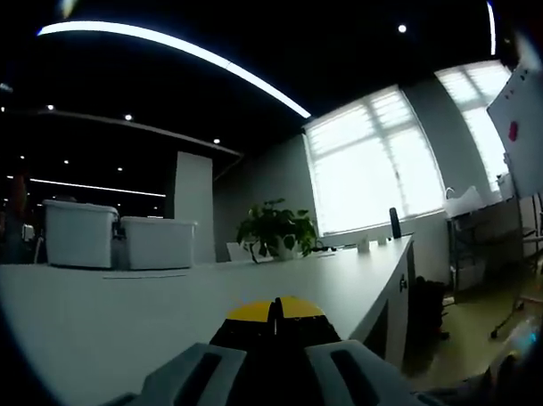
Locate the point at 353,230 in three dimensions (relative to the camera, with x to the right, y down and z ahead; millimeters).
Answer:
(961, 319, 2031)

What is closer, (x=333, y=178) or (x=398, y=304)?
(x=398, y=304)

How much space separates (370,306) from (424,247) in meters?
1.986

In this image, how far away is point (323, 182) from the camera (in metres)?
2.437

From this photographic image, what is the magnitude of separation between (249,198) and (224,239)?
1018 mm

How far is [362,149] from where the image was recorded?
6.919 feet

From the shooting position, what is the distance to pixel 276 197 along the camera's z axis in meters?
2.881

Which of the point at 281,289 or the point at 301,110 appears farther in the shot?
the point at 301,110

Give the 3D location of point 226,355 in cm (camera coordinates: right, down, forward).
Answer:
(-1.6, 5.5, 4.9)

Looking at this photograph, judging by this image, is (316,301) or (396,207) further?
(396,207)

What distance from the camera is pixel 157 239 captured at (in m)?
0.748

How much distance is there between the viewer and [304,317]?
81 mm

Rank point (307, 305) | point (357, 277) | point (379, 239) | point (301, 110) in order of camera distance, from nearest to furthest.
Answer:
point (307, 305) < point (357, 277) < point (379, 239) < point (301, 110)

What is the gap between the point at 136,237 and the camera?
0.678 meters

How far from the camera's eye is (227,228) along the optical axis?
360.2 centimetres

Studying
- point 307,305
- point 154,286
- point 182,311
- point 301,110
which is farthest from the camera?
point 301,110

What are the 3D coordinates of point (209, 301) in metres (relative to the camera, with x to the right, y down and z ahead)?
(-0.099, 0.154, 0.252)

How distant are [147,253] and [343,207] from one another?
2.104m

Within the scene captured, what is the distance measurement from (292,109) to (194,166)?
1.847 metres

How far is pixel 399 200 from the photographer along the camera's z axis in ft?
5.738

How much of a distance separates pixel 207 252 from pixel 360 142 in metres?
2.704

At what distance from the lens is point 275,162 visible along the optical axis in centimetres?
300.8

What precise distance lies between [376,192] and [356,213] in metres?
0.353
